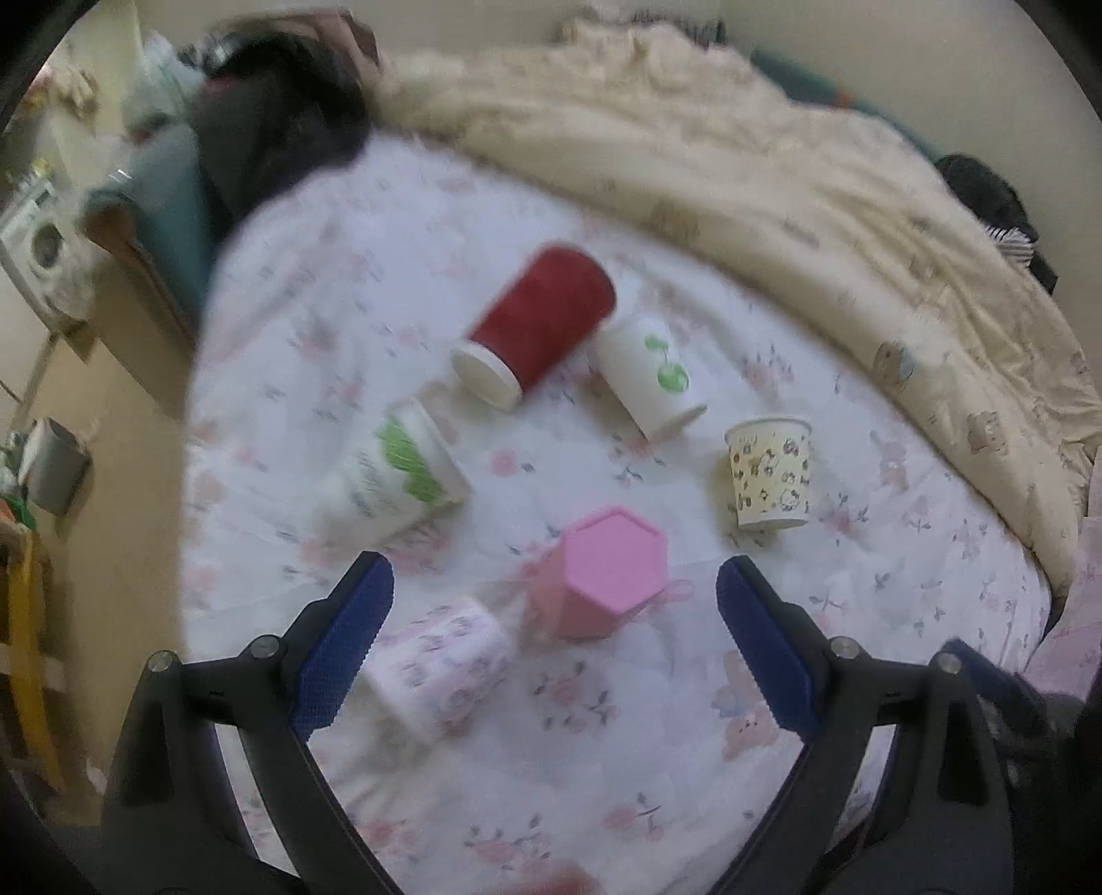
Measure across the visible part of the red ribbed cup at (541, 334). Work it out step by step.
True span ≈ 6.9 cm
Edge pixels: (502, 295), (564, 357)
Apparent span = √((564 − 502)² + (357 − 295)²) = 88 px
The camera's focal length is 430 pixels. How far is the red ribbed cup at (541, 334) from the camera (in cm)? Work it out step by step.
Distance from the camera = focal length × true span / apparent span = 430 × 6.9 / 88 = 33.7 cm
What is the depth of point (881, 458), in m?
0.32
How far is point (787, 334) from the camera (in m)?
0.38
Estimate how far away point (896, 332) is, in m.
0.33
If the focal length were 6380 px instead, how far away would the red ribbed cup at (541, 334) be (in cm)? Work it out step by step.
Distance from the camera = focal length × true span / apparent span = 6380 × 6.9 / 88 = 500.2 cm
